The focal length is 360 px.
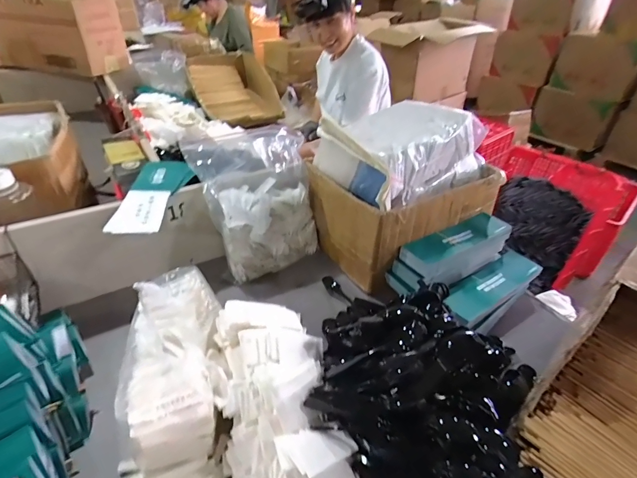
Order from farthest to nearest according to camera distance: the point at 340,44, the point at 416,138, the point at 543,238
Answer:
the point at 543,238 > the point at 340,44 > the point at 416,138

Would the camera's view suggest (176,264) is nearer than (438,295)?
No

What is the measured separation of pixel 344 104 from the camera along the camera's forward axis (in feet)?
4.298

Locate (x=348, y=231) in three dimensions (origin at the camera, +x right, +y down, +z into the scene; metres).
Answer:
(0.067, -0.017, 0.778)

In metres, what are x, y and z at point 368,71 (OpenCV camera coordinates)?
(0.176, -0.581, 1.242)

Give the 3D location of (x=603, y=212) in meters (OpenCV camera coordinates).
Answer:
(1.205, -0.113, 1.482)

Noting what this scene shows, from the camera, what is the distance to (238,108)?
1.710m

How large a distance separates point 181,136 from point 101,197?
358 millimetres

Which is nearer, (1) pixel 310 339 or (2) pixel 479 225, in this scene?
(1) pixel 310 339

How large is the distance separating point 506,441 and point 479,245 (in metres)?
0.431

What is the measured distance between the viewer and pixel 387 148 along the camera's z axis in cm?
75.1

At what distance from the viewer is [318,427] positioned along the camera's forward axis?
48.2 centimetres

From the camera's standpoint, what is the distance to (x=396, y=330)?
55.0cm

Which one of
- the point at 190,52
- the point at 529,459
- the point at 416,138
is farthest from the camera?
the point at 190,52

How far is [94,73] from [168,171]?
45.76 inches

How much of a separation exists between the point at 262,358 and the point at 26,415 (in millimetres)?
306

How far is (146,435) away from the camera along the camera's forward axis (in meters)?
0.440

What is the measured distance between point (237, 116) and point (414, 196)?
3.846 ft

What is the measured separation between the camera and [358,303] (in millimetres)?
725

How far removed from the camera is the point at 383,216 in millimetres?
690

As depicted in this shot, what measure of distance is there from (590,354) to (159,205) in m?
0.790

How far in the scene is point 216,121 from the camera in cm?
157.9
